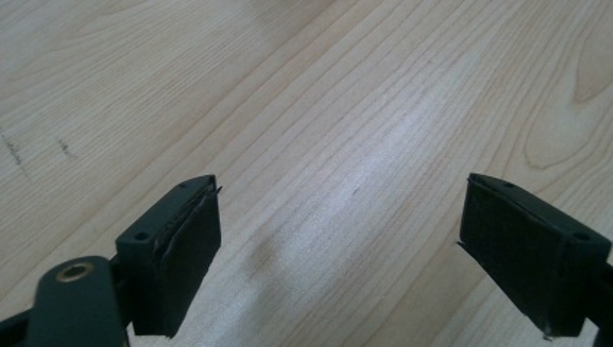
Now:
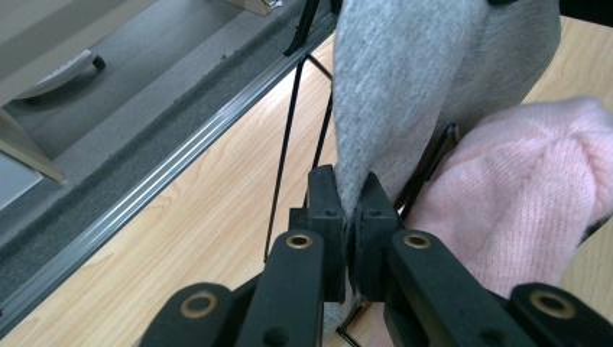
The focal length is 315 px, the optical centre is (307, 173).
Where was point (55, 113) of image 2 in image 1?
out of view
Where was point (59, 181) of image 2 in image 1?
out of view
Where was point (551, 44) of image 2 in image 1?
out of view
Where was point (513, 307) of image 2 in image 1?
on the gripper
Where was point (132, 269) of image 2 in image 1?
out of view
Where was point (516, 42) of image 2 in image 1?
out of view
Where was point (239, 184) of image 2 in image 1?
out of view
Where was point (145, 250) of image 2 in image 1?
out of view
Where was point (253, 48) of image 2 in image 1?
out of view
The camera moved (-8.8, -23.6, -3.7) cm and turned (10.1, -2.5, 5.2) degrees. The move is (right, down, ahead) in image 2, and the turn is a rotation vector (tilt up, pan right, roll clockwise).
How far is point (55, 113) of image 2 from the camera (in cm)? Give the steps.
In image 1: out of view, so can't triangulate
Depth ≈ 138.8 cm
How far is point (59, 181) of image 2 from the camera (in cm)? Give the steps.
In image 1: out of view, so can't triangulate
Depth ≈ 116.7 cm
